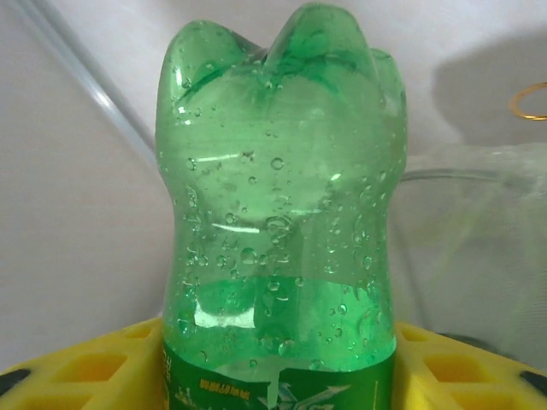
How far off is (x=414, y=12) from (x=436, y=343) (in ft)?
1.201

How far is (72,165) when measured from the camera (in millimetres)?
668

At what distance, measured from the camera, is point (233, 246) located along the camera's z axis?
0.076m

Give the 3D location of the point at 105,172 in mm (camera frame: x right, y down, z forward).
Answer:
(-362, -75, 722)

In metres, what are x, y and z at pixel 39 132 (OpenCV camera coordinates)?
(-0.436, -0.140, 0.622)

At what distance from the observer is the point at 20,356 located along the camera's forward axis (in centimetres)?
60.5

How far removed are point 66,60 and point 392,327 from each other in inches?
30.54

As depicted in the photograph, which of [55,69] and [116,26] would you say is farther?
[55,69]

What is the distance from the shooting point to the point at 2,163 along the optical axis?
58.0 centimetres

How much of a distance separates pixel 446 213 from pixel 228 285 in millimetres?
280

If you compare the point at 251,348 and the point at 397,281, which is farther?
the point at 397,281

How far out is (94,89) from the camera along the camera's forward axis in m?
0.686

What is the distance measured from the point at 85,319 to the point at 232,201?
29.97 inches

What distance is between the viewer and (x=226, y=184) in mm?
76

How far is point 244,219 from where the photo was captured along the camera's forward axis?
0.076 m

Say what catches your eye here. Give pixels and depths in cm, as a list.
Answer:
- droplet-covered green bottle (278, 214): 7.6 cm

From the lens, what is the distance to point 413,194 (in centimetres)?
30.3

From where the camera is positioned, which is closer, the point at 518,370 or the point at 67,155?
the point at 518,370
